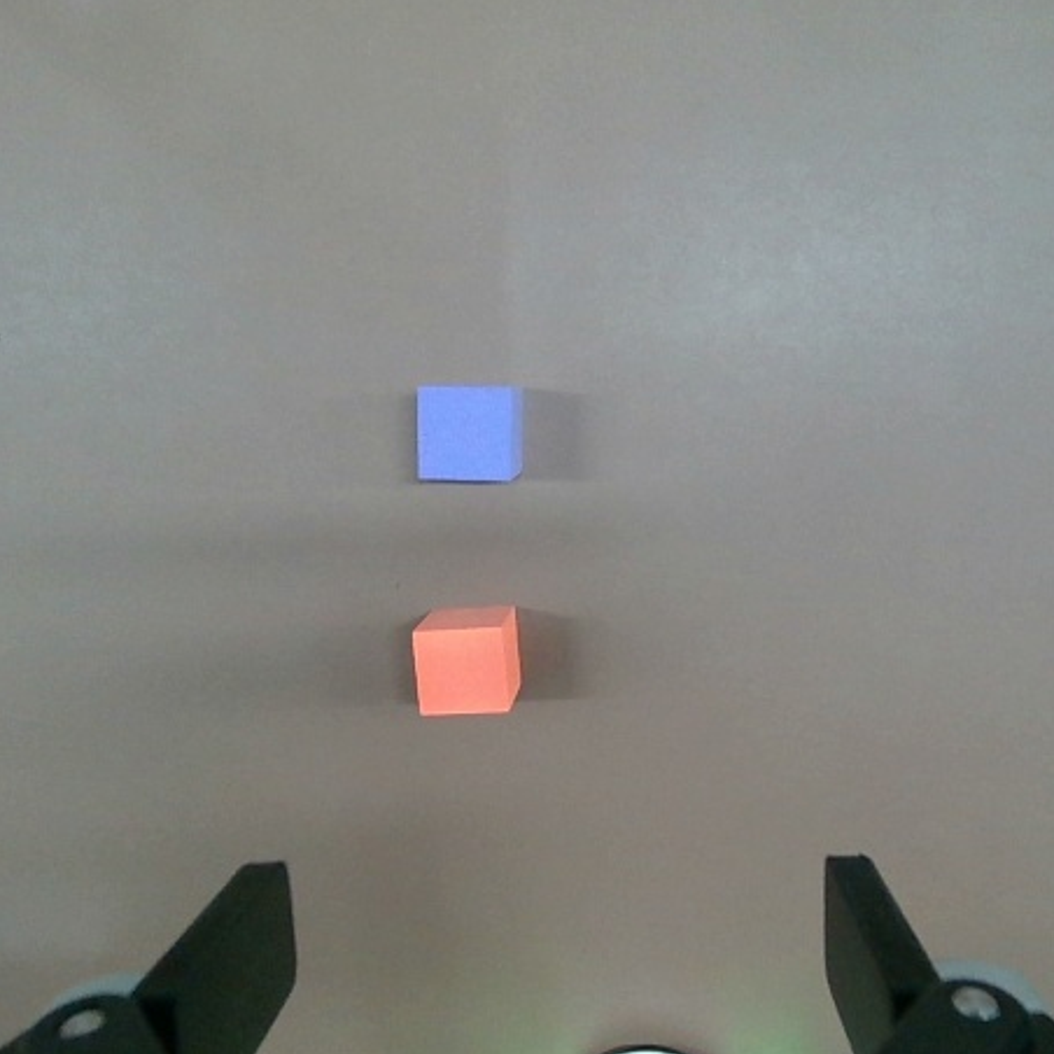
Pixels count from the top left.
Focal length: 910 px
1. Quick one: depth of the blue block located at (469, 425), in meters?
0.585 m from the camera.
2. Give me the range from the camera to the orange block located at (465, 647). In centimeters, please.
Estimated at 61.1 cm.
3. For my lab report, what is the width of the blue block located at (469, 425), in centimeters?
Approximately 6.7 cm.
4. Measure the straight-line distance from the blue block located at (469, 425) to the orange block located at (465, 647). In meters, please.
Approximately 0.149 m.
